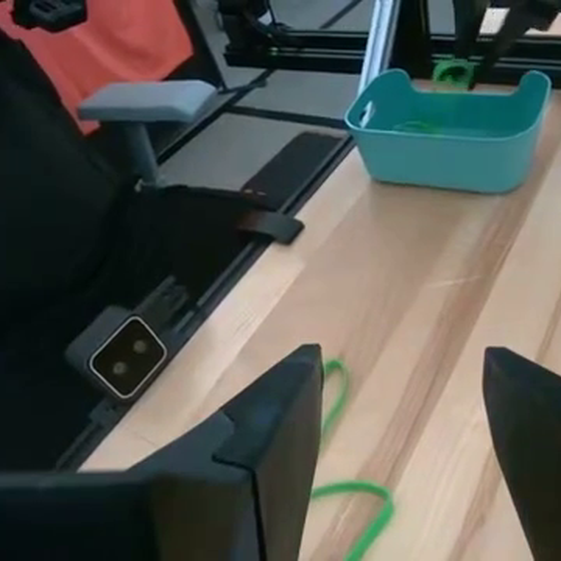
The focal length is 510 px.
Vertical misalignment, gripper frame, to the teal basket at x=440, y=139: how much and which way? Answer in a sentence.
On the wrist cam picture, the teal basket is away from where the fingers aim, vertically, by 2.4 cm up.

Work out how far left or right the teal basket is from the claw. Answer in a sentence.
Taken left-right from the claw, the teal basket is located 5.1 cm right.

What's the along-axis gap between the gripper tips and the teal basket? Answer in a sentence.
The gripper's remaining advance to be level with the teal basket is 29.0 cm.

